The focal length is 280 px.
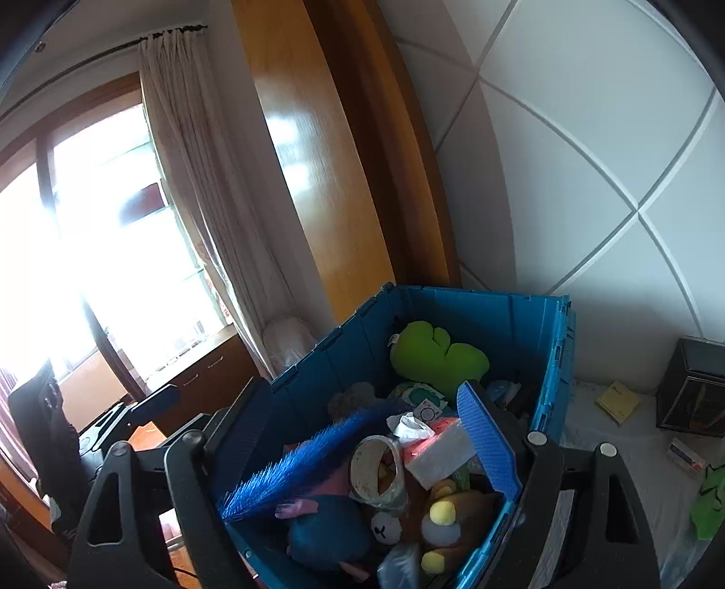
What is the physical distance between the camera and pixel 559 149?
369mm

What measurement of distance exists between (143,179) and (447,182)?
1.327 meters

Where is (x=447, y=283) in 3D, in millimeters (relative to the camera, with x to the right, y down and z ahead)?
(191, -52, 609)

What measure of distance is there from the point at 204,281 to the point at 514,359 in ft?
4.815

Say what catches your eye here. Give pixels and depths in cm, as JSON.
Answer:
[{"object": "blue brush", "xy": [308, 466], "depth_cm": 29.4}, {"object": "green frog", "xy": [435, 353], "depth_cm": 55.1}, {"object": "jar", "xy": [376, 471], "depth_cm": 31.7}]

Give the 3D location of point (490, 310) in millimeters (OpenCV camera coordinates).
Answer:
(249, 6, 504)

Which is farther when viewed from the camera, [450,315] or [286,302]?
[286,302]

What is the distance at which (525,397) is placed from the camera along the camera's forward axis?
45.7cm

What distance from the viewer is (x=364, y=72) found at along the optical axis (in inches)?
16.96

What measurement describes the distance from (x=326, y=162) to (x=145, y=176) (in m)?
1.050

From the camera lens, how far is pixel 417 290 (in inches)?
23.91

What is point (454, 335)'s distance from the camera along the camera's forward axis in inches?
23.25

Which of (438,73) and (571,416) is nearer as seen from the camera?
(438,73)

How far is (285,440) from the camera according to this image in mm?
428

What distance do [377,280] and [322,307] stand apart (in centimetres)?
68.5

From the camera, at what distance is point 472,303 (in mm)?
528

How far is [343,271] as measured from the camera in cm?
76.8

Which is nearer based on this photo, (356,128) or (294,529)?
(294,529)
